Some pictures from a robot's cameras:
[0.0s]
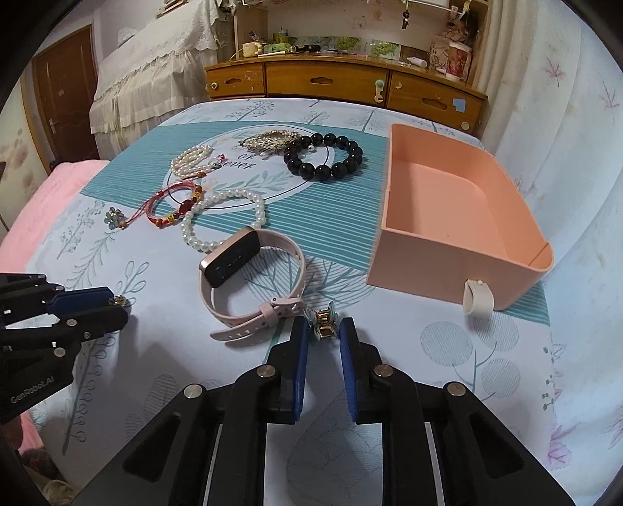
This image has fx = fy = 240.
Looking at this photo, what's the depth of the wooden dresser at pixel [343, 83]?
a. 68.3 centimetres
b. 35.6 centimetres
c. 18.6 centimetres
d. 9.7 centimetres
a

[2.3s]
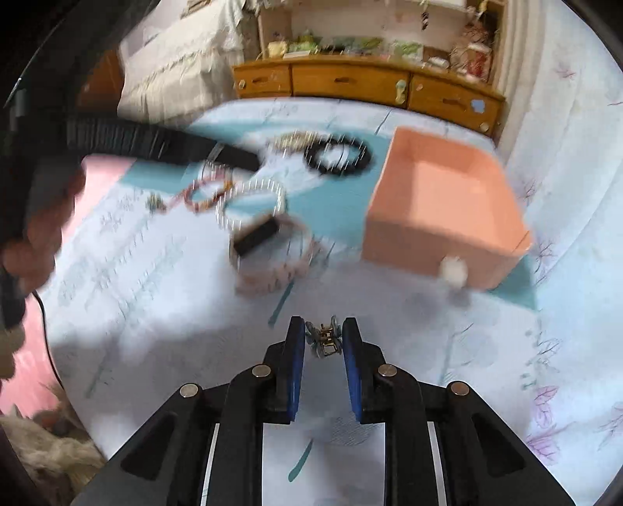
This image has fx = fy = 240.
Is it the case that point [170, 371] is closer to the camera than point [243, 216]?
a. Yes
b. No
a

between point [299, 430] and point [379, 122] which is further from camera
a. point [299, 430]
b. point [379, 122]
b

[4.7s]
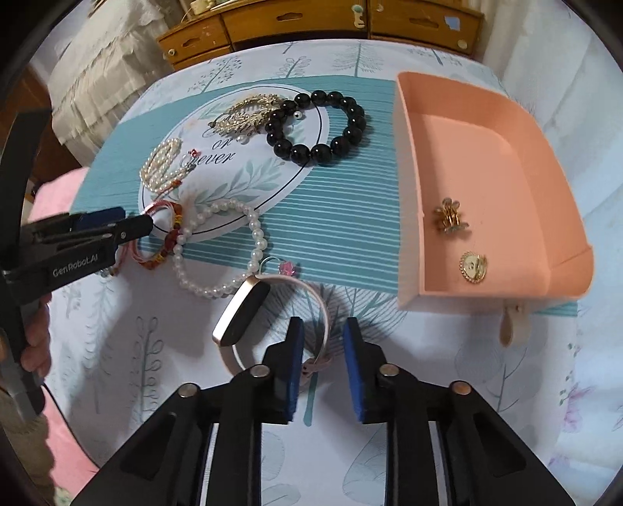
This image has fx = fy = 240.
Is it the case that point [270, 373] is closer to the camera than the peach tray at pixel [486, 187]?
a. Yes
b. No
a

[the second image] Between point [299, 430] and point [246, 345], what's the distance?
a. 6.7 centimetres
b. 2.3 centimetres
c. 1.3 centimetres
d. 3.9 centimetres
a

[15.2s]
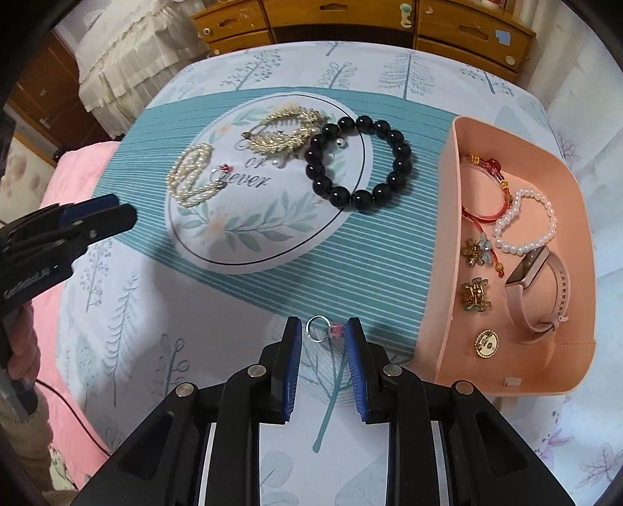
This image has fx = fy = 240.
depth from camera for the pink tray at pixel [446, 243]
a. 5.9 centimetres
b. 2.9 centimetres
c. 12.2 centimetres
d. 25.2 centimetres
c

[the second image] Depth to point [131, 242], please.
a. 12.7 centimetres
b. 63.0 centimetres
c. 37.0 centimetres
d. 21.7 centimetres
d

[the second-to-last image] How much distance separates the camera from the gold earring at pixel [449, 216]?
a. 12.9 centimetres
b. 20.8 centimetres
a

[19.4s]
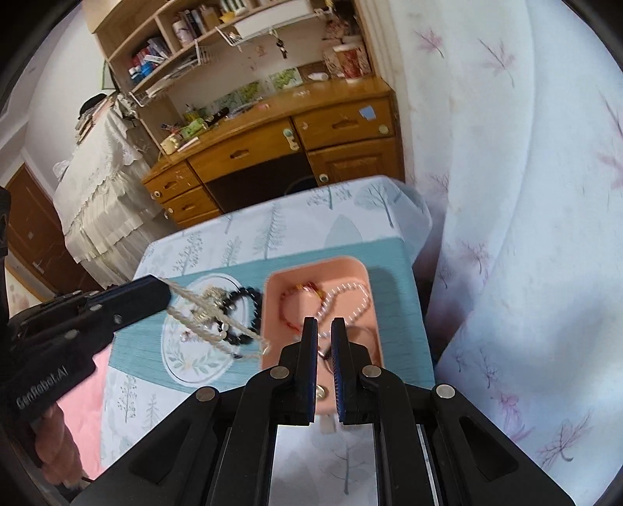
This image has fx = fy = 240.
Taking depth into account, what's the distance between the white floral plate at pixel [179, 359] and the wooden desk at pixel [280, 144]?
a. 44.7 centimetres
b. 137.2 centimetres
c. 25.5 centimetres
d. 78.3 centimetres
d

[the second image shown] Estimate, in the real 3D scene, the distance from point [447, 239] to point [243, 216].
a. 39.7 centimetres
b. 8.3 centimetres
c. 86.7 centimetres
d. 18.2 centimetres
d

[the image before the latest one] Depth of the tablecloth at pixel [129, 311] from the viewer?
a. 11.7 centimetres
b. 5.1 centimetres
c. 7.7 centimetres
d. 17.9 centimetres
d

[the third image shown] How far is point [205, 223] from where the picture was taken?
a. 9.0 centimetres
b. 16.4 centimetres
b

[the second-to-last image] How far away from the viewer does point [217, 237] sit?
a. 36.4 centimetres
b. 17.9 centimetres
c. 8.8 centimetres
b

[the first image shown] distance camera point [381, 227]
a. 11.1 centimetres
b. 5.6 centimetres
a

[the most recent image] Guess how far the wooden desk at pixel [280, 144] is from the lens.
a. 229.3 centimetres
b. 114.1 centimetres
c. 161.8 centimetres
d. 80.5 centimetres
d

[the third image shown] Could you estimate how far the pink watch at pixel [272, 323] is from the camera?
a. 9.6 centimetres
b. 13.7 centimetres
b

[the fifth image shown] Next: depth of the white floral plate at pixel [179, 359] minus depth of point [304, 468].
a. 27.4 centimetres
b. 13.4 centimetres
b

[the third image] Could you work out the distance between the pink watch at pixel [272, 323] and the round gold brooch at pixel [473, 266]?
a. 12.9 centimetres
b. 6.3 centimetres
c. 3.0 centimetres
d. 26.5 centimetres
a

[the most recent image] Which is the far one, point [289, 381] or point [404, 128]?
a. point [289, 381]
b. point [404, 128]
b

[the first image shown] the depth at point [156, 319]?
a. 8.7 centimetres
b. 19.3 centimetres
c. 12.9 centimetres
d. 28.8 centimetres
c

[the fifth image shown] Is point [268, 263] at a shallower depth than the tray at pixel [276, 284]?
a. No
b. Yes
a

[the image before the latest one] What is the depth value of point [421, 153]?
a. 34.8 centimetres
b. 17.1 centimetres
b

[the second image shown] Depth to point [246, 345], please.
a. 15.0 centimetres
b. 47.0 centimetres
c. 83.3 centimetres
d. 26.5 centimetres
a

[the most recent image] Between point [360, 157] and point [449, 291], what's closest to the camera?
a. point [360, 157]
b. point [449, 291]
b

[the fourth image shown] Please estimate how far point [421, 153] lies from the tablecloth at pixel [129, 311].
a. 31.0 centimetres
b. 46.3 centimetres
a

